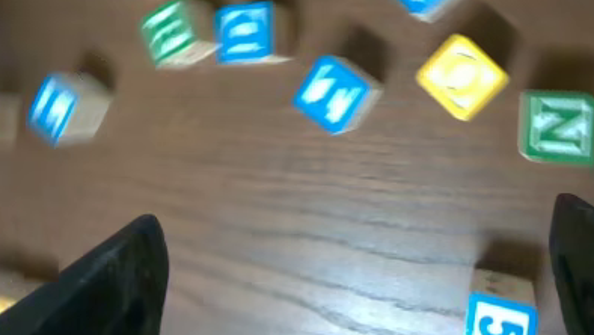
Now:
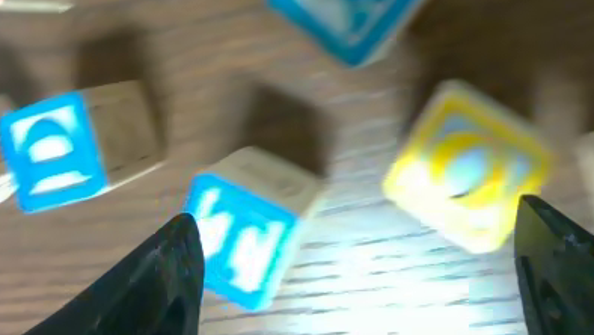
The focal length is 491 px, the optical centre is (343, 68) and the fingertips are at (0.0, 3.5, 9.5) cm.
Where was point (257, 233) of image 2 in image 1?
[346, 91]
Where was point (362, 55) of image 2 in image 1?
[419, 7]
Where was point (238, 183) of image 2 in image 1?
[344, 64]
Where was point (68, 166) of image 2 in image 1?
[252, 39]
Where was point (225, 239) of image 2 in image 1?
[328, 92]
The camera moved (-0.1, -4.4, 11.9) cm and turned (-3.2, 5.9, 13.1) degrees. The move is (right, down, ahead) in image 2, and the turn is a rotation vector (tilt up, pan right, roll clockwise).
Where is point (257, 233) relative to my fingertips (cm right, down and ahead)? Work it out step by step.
In image 1: (346, 91)
Lens distortion: small
With the camera's turn undone = (346, 91) rotated by (3.2, -5.9, -13.1) degrees = (298, 68)
Parallax in y = 68 - 233 = -165 px
Pixels from centre = 68 - 68 = 0 px
Depth = (focal length * move down - pixels from centre * move ahead) / parallax = (491 * (-4.4) - 0 * 11.9) / (-165) = (-2160.4 - 0) / (-165) = -2160.4 / (-165) = 13.1 cm
Right of the camera = (x - centre x) * depth / focal length = (257 - 343) * 13.1 / 491 = -2.3 cm
Down from the camera = (y - centre y) * depth / focal length = (233 - 68) * 13.1 / 491 = 4.4 cm
Offset = (right, down, depth) - fingertips = (-2.3, 4.4, 13.1) - (0.0, 3.5, 9.5) = (-2.3, 0.9, 3.6) cm
Would closing now pinch that exact spot? no
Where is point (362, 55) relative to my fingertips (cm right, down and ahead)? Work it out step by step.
In image 1: (419, 7)
Lens distortion: small
With the camera's turn undone = (419, 7) rotated by (3.2, -5.9, -13.1) degrees = (350, -30)
Parallax in y = -30 - 55 = -85 px
Pixels from centre = -30 - 68 = -98 px
Depth = (focal length * move down - pixels from centre * move ahead) / parallax = (491 * (-4.4) - (-98) * 11.9) / (-85) = (-2160.4 - (-1166.2)) / (-85) = -994.2 / (-85) = 11.7 cm
Right of the camera = (x - centre x) * depth / focal length = (362 - 343) * 11.7 / 491 = 0.5 cm
Down from the camera = (y - centre y) * depth / focal length = (55 - 68) * 11.7 / 491 = -0.3 cm
Offset = (right, down, depth) - fingertips = (0.5, -0.3, 11.7) - (0.0, 3.5, 9.5) = (0.5, -3.8, 2.2) cm
Would closing now pinch that exact spot? no
